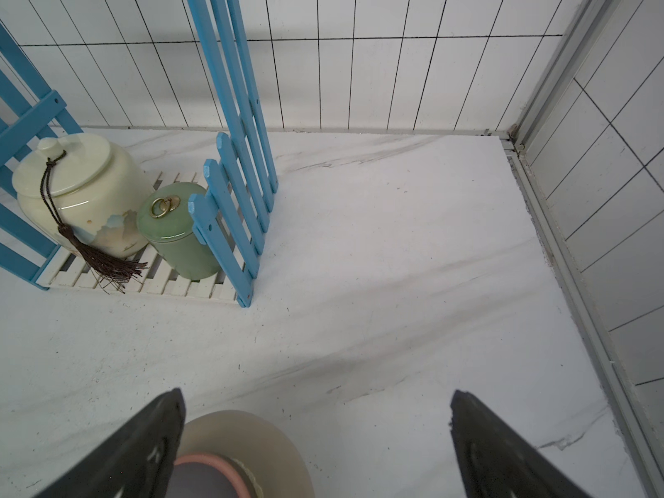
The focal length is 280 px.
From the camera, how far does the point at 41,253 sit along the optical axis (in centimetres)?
35.9

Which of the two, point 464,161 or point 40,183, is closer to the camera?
point 40,183

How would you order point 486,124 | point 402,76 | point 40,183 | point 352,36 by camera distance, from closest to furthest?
point 40,183 → point 352,36 → point 402,76 → point 486,124

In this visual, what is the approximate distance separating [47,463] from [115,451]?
331 mm

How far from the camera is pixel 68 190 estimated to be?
0.894 feet

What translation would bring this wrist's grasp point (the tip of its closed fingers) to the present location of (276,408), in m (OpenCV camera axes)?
(-0.053, 0.103, 0.189)

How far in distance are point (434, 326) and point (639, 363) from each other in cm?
23.7

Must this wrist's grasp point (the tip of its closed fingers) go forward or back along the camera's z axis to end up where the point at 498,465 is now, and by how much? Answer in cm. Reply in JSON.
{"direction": "back", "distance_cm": 2.2}

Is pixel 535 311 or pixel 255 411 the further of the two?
pixel 535 311

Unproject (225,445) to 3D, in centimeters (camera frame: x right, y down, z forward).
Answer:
(-6.2, 10.6, 15.8)

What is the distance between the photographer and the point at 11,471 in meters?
0.250

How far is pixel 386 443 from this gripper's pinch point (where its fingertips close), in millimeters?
220

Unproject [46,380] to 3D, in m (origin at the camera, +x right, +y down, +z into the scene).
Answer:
(-0.322, 0.138, 0.294)

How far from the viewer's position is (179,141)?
54.3 cm

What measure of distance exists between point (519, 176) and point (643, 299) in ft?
0.776

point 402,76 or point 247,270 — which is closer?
point 247,270

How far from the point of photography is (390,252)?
0.391m

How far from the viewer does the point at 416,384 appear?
0.299 meters

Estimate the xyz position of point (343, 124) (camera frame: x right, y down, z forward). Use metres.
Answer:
(0.021, -0.232, 0.559)

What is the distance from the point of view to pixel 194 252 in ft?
1.005

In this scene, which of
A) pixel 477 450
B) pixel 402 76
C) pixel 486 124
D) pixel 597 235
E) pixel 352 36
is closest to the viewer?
pixel 477 450

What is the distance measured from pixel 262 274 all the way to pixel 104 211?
191mm

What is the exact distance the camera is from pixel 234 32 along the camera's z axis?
27.6cm

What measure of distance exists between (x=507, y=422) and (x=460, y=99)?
47.0 cm

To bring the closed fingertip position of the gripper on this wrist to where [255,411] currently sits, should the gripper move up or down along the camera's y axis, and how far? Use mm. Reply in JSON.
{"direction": "down", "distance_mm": 105}

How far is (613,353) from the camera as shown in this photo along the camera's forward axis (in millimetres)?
360

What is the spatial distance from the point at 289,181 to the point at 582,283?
17.81 inches
